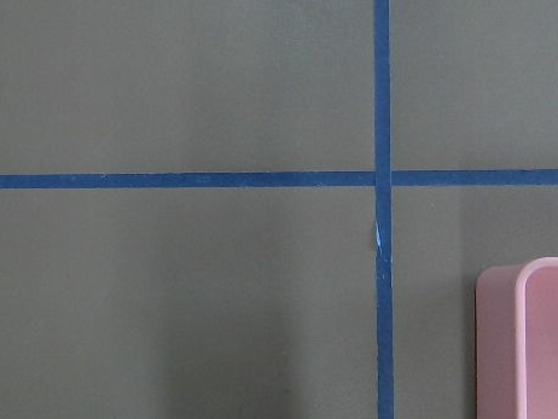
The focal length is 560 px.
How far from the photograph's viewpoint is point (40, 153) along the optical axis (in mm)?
388

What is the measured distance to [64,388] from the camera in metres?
0.378

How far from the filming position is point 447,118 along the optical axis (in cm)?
37.0

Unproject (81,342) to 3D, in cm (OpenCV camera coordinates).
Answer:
(-13.5, 9.1, 37.9)

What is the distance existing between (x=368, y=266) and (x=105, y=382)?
0.193 m

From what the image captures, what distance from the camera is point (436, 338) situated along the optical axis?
364 mm

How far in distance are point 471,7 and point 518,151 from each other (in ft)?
0.329

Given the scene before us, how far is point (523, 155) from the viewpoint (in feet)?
1.199

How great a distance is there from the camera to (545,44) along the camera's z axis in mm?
368

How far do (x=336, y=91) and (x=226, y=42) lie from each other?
0.083 m

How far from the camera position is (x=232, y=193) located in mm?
378

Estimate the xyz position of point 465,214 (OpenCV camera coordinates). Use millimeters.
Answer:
(120, 3, 366)

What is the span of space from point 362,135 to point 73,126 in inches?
7.96

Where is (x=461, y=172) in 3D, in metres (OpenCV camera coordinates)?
(0.119, -0.024, 0.368)

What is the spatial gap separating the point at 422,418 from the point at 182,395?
15.5cm

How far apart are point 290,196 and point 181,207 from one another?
0.075 meters

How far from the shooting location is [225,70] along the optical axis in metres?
0.382

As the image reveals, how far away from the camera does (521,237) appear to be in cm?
36.3
